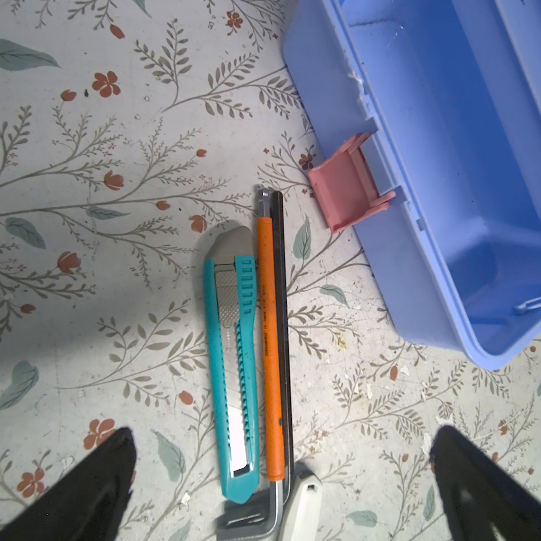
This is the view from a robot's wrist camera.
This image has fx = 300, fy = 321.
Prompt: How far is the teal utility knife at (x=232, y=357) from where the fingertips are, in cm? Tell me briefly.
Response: 11 centimeters, roughly.

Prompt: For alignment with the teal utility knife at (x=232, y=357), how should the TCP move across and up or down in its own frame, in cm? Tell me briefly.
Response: Go 3 centimeters left and 5 centimeters down.

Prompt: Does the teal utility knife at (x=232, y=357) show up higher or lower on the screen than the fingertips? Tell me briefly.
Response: The teal utility knife at (x=232, y=357) is higher in the picture.

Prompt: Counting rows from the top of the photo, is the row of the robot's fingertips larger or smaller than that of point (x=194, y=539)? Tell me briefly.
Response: The row number is smaller for the robot's fingertips.

